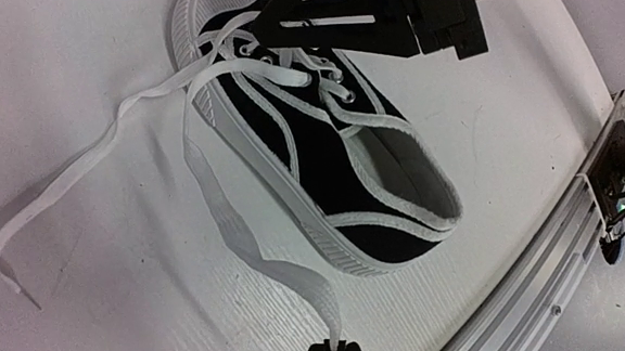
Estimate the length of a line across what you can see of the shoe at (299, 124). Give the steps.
Physical size ≈ 8.9 cm
Opposite edges: (251, 167), (360, 72)
Apparent size = √((360 - 251)² + (167 - 72)²) = 145 px
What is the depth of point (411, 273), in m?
0.277
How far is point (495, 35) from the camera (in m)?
0.392
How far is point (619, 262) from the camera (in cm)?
42.1
